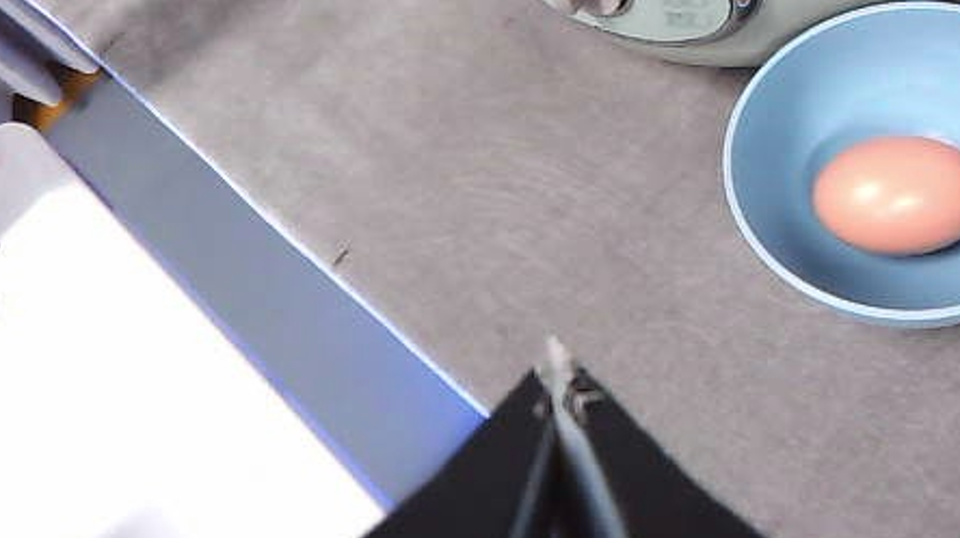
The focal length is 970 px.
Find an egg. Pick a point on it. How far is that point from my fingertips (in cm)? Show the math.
Where the fingertips would meet: pixel (559, 390), depth: about 13.4 cm
Egg: pixel (896, 195), depth: about 34.1 cm
Forward = object depth - fingertip depth = 34.1 - 13.4 = 20.7 cm
Right of the fingertips: about 11.7 cm
Down from the fingertips: about -2.8 cm
Distance = sqrt(forward^2 + right^2 + down^2) = sqrt(20.7^2 + 11.7^2 + (-2.8)^2) = 23.9 cm
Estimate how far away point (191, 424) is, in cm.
43.2
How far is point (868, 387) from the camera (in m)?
0.352
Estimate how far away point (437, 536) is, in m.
0.086
